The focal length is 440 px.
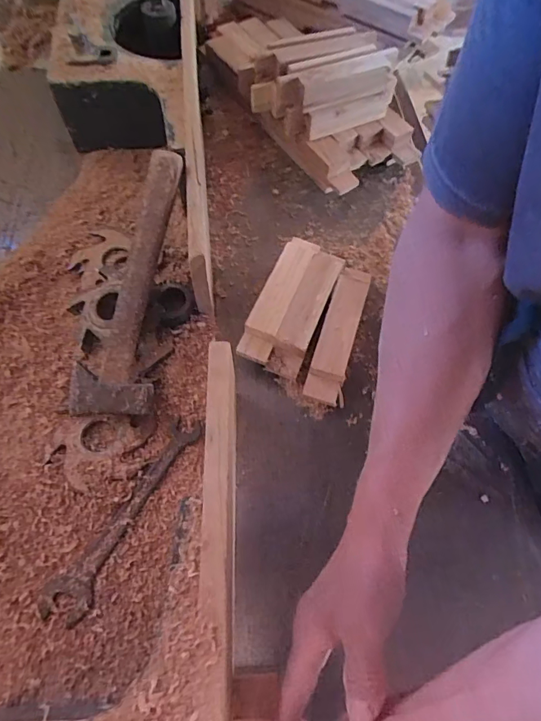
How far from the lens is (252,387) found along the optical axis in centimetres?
51.3

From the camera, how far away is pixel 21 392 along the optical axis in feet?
1.623

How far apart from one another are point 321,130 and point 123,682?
26.84 inches

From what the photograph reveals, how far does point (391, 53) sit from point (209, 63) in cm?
29.3

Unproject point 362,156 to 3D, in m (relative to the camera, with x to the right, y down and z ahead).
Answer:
(0.136, -0.302, 0.646)

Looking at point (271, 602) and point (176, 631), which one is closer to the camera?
point (176, 631)

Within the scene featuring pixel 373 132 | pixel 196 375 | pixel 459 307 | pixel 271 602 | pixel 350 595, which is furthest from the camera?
pixel 373 132

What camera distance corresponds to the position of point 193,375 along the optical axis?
0.511m

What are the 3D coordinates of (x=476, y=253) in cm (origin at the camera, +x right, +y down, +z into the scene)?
(14.6, -7.6, 30.9)

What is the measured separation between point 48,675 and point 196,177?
0.508 metres

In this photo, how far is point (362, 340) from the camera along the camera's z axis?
54.6 cm

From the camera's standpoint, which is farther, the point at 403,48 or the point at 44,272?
the point at 403,48

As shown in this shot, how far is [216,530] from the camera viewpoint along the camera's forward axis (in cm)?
32.7

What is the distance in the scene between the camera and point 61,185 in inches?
24.89

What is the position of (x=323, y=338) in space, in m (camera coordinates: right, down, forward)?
(0.059, -0.024, 0.489)

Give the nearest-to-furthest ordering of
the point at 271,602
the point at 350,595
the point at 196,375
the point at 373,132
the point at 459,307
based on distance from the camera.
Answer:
the point at 350,595 → the point at 459,307 → the point at 271,602 → the point at 196,375 → the point at 373,132

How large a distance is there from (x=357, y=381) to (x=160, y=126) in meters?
0.458

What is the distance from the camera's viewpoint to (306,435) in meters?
0.495

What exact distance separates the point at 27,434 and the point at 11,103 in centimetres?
55.4

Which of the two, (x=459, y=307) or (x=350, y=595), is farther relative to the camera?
(x=459, y=307)

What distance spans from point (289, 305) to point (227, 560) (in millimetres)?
279

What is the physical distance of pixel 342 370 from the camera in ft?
1.556

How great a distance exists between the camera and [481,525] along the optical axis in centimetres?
44.5
